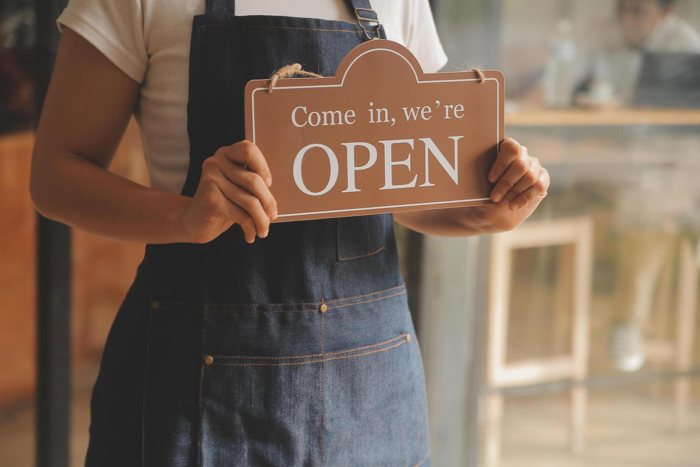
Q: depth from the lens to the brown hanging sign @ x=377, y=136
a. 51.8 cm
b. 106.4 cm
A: b
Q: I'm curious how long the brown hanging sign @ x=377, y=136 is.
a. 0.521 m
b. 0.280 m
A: b
